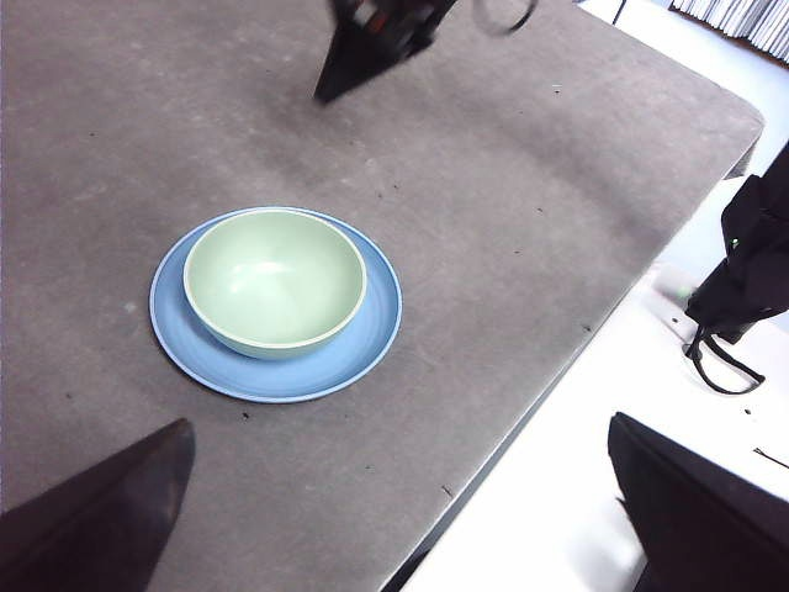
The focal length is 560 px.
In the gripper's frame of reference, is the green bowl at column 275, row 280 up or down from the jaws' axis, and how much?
Go 90 mm down.
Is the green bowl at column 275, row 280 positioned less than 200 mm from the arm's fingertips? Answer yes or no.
no
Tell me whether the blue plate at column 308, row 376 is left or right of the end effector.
I'd say left.
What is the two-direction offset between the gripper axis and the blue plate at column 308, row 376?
You'd move 77 mm left and 145 mm down.
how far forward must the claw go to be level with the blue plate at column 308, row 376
Something like 290 mm.
